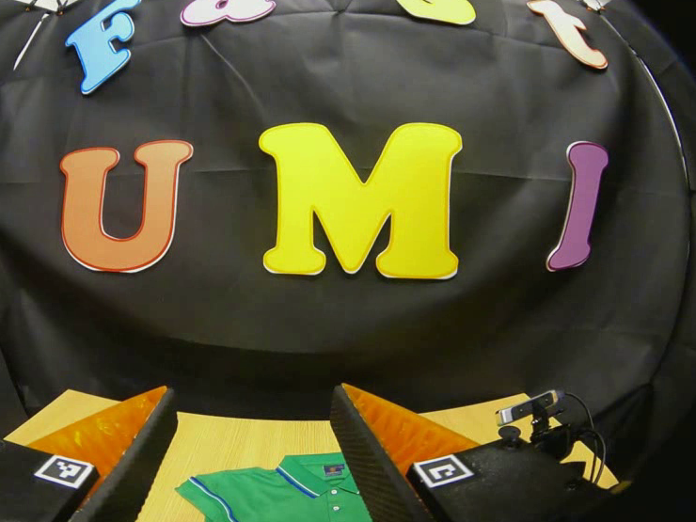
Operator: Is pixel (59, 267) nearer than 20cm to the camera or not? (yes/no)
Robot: no
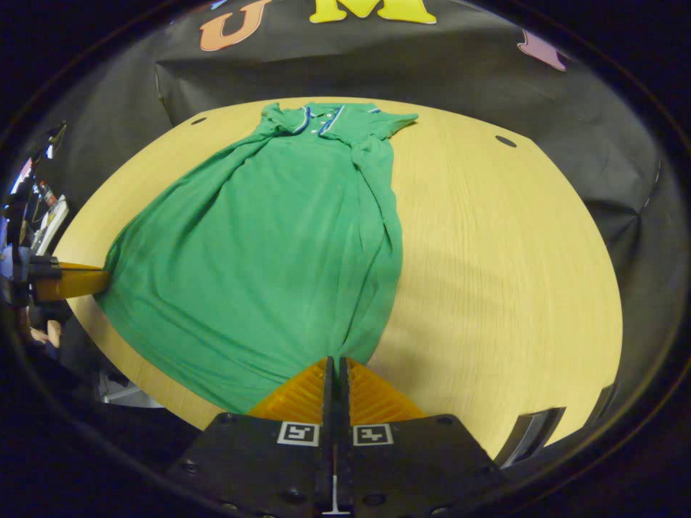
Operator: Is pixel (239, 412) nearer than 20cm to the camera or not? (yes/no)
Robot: yes
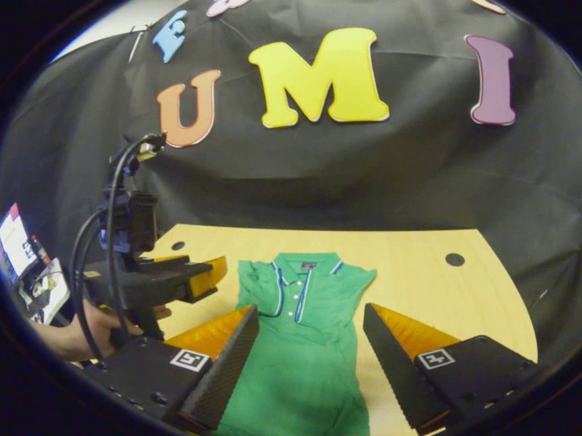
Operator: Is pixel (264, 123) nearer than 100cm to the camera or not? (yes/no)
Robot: yes
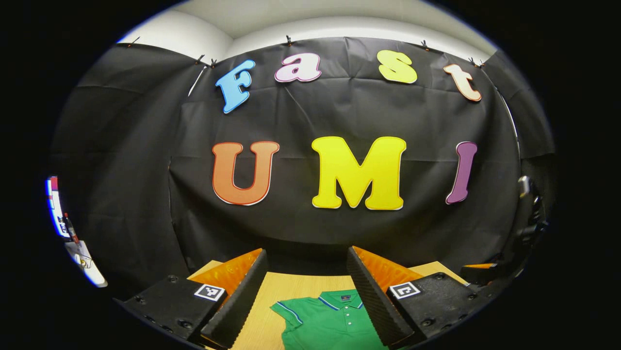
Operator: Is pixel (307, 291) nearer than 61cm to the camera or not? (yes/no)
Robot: yes
